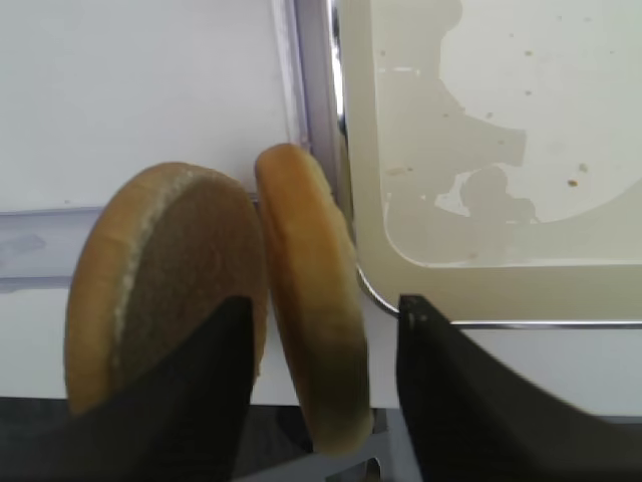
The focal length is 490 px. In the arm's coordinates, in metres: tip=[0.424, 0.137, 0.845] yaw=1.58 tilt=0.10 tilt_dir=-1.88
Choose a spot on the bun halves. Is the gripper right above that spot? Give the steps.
Bun halves: pixel (311, 301)
Spot straight below the gripper: (326, 330)
Error right in the image ≈ -0.002 m
Error up in the image ≈ 0.014 m
Image right, in the arm's axes = (cos(yaw), sin(yaw)) = (cos(1.58), sin(1.58)) = (-0.009, 1.000)
Image up, in the arm's axes = (-sin(yaw), cos(yaw)) = (-1.000, -0.009)
Move = error right * image right + error up * image up = -0.002 * (-0.009, 1.000) + 0.014 * (-1.000, -0.009) = (-0.014, -0.002) m
Target = tip + move = (0.424, 0.137) + (-0.014, -0.002) = (0.410, 0.135) m
Length of the move = sqrt((-0.014)^2 + (-0.002)^2) = 0.014 m
Lined up (within 0.02 m)? 0.014 < 0.02, so yes
